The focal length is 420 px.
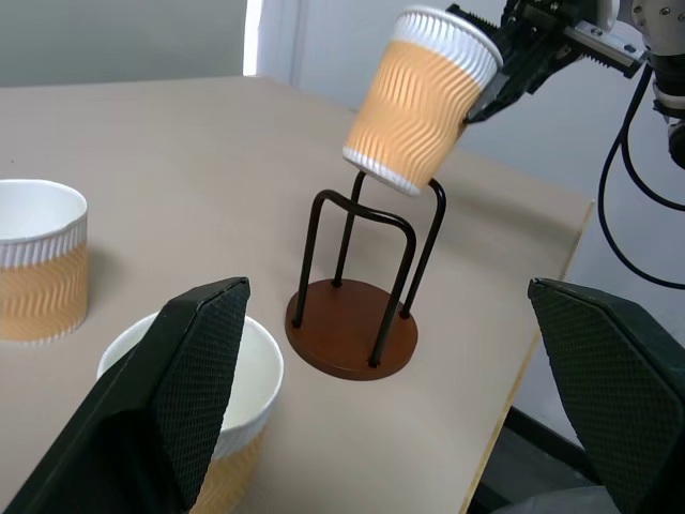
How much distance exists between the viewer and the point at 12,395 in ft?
0.790

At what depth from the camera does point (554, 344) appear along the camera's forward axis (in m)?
0.092

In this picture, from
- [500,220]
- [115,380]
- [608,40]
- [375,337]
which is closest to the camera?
[115,380]

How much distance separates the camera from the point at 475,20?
256 mm

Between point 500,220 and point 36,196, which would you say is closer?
point 36,196

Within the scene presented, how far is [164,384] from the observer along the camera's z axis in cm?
6.1

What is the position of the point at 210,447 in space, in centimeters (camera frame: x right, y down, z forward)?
(-2.5, 3.5, 7.8)

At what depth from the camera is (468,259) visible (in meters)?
0.445

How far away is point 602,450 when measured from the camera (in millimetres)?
75

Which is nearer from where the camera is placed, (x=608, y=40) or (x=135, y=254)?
(x=608, y=40)

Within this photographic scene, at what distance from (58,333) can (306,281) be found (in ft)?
0.524

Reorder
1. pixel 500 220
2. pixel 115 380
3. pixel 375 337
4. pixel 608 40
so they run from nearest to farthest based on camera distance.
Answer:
pixel 115 380 → pixel 608 40 → pixel 375 337 → pixel 500 220

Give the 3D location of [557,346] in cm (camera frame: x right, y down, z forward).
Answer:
(4.7, 1.9, 9.1)

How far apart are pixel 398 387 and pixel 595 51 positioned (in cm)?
24.0

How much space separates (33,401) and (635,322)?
0.293 m

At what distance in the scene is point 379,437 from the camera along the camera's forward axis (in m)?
0.261

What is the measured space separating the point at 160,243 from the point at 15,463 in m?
0.204

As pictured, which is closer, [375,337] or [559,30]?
[559,30]

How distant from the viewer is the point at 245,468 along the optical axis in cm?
17.7

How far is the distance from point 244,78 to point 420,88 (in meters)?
0.798

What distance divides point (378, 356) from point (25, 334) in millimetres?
218

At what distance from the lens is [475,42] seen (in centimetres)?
22.5

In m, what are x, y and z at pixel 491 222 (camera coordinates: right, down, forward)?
(0.186, -0.045, 0.527)
